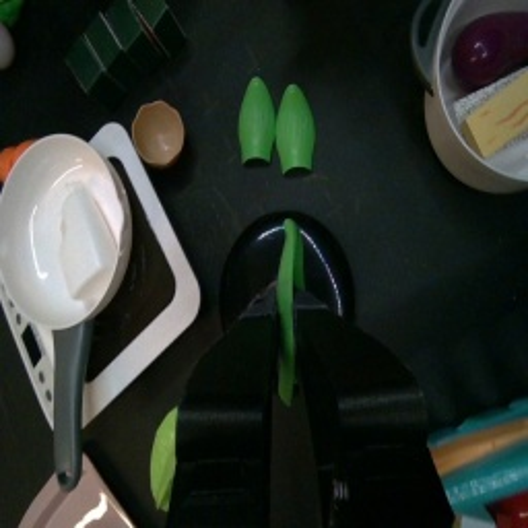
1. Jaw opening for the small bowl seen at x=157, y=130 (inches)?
1.8
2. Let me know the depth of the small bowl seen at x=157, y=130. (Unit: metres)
0.295
